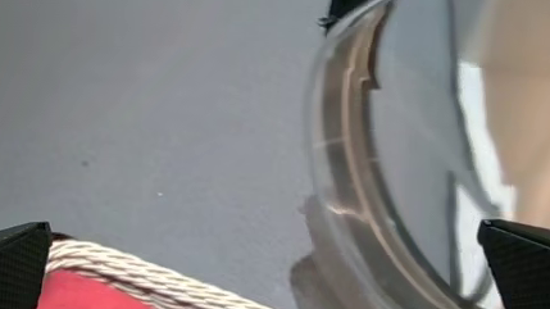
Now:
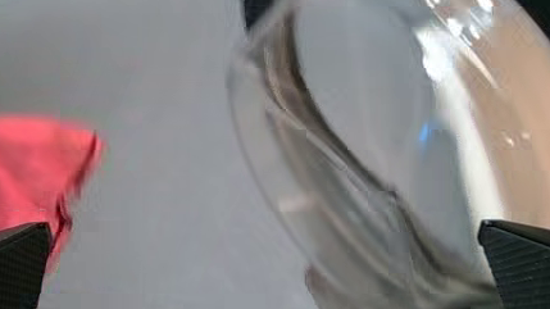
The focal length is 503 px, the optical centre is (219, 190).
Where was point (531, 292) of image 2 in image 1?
on the gripper
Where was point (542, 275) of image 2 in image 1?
on the gripper
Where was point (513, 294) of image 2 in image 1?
on the gripper
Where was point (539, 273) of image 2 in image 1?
on the gripper
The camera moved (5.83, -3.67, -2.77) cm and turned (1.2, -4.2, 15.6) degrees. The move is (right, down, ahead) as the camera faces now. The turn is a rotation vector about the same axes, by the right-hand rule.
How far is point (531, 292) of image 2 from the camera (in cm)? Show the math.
Same point in image 1: it moves with the camera, so can't triangulate
Depth ~ 9.0 cm
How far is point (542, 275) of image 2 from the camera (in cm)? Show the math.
Same point in image 1: it moves with the camera, so can't triangulate
Depth ~ 8.6 cm
